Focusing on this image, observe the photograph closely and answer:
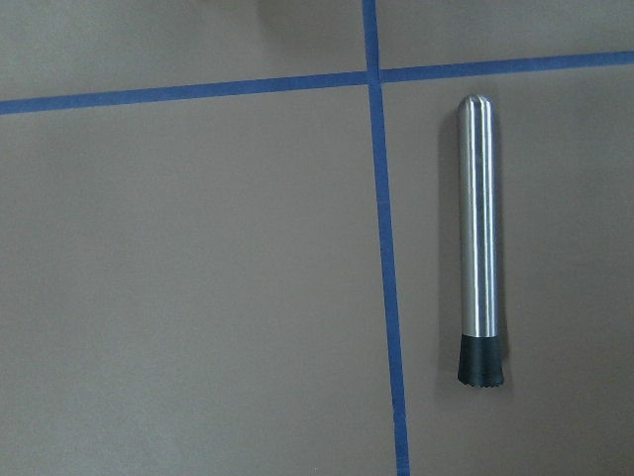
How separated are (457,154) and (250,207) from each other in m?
0.16

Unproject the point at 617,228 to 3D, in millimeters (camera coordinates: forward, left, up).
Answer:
(351, -229, 9)

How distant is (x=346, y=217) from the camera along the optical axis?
35.0 cm

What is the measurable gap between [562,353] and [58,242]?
0.40 m

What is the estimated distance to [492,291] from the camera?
13.23 inches

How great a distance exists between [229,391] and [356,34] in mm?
287

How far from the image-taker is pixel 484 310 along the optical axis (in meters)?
0.34

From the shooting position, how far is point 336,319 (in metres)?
0.35

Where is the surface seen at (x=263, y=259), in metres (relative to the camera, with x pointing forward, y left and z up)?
(0.352, 0.042, -0.014)

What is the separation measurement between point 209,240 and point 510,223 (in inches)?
9.03

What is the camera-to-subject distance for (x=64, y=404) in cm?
35.8

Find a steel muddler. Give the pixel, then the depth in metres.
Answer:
[480,249], 0.335 metres

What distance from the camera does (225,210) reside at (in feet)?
1.15

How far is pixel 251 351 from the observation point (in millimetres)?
356

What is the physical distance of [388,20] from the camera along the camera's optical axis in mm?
341
